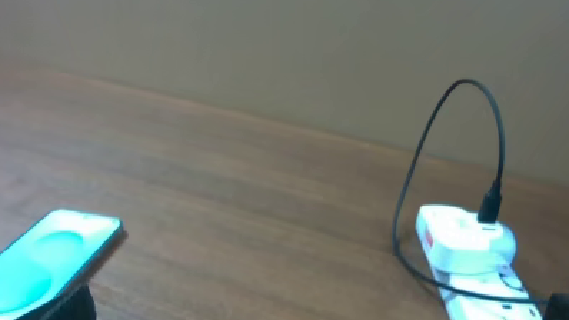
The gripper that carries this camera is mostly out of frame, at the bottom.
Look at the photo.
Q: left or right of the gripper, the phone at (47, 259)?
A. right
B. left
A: B.
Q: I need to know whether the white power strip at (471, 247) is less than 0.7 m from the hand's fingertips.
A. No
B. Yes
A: B.
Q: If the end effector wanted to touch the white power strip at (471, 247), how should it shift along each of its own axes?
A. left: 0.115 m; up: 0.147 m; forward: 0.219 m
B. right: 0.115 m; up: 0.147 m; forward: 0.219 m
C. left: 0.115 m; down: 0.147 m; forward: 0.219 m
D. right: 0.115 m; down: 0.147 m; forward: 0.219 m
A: D.
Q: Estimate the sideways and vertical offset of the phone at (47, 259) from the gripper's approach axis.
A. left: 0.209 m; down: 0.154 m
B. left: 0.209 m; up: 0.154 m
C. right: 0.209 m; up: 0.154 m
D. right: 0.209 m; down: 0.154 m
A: A.
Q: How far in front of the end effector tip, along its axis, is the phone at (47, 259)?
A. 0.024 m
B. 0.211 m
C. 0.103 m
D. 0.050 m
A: B.
